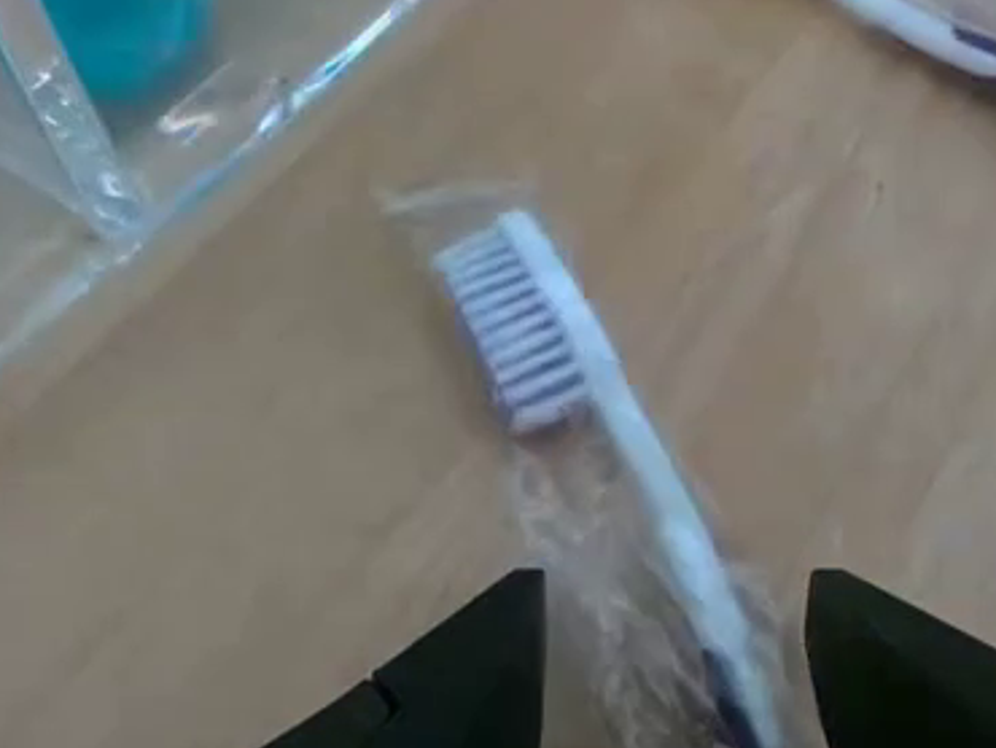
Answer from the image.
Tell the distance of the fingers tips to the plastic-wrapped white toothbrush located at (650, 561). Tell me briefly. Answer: Something like 0.3 inches.
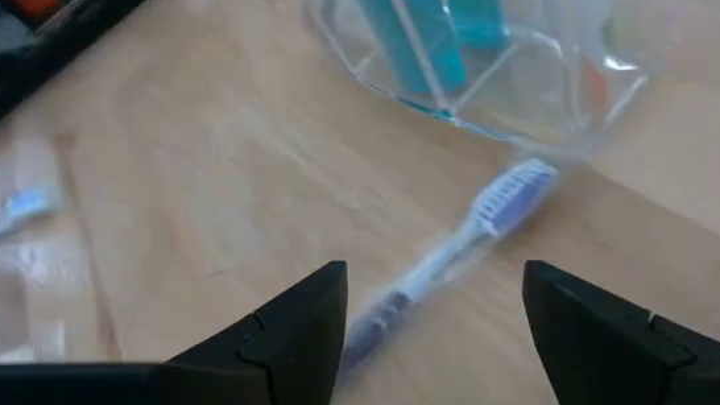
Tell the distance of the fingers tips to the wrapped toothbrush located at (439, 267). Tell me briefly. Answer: Something like 1.6 inches.
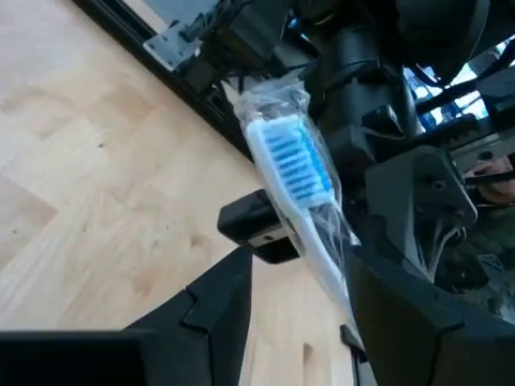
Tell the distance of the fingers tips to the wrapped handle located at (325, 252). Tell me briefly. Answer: Something like 0.4 inches.
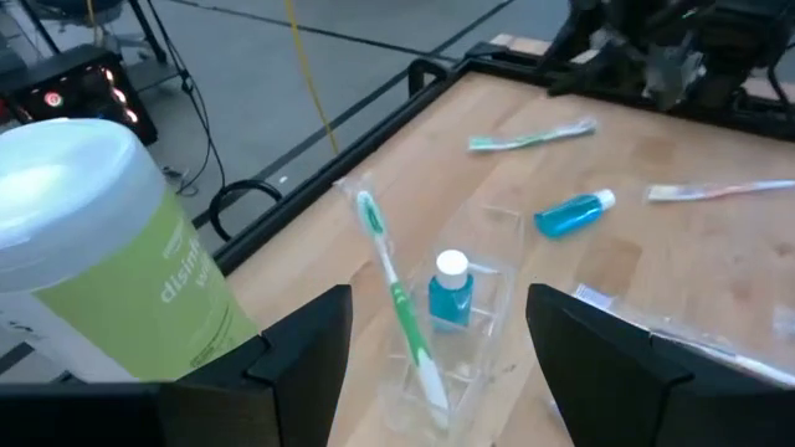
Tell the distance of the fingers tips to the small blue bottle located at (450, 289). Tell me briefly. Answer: Something like 8.4 inches.
